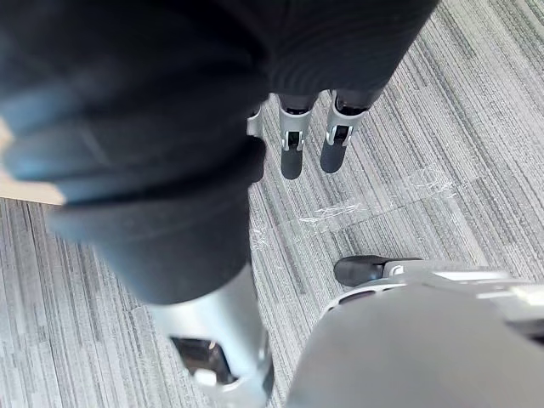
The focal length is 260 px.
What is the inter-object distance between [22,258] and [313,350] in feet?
4.704

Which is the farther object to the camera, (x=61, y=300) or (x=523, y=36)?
(x=61, y=300)

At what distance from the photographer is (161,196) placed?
4.6cm

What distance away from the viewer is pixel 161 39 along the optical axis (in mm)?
43

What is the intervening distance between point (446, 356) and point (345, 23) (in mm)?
125

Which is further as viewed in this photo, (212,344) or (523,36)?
(523,36)

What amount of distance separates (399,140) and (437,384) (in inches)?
22.00

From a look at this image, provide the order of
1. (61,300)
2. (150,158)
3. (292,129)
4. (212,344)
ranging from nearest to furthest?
(150,158)
(212,344)
(292,129)
(61,300)

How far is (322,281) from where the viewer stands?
592 mm

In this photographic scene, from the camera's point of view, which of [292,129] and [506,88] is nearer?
[292,129]

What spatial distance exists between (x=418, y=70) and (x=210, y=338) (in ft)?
2.256

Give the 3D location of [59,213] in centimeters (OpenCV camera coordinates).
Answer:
(-4.0, 0.0, 5.0)

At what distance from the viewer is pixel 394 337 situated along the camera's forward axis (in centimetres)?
12.2

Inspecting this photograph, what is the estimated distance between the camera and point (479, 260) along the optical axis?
499 millimetres

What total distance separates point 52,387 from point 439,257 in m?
1.398

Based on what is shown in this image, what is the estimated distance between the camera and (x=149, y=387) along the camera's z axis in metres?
0.766

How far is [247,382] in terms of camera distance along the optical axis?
0.088m

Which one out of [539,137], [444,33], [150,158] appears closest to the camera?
[150,158]

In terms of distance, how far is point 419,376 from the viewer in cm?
9.9

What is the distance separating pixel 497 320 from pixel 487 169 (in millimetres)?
522

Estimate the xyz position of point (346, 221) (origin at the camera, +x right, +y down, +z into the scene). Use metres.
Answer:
(0.185, 0.017, 0.579)

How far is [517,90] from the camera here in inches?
19.27

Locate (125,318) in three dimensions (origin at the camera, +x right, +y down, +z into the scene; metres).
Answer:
(-0.439, 0.331, 0.814)
